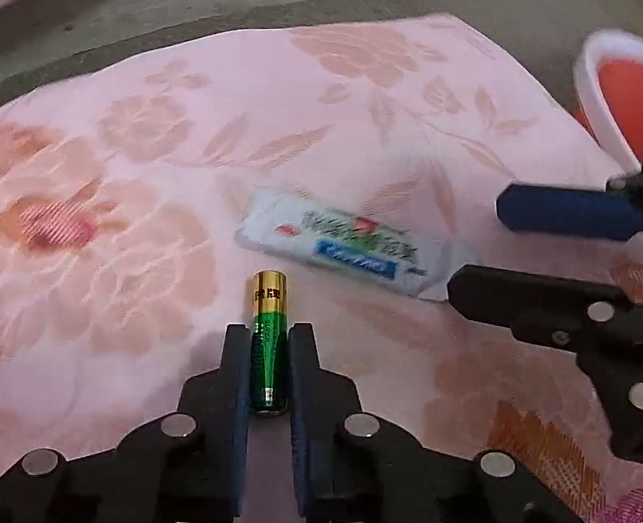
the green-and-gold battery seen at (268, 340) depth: 3.9 in.
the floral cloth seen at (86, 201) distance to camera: 4.2 in.
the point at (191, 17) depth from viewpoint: 35.1 in.
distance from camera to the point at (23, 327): 3.4 in.
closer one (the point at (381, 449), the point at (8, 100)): The point at (381, 449).
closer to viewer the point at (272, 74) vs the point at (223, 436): The point at (223, 436).
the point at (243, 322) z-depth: 4.0 in.
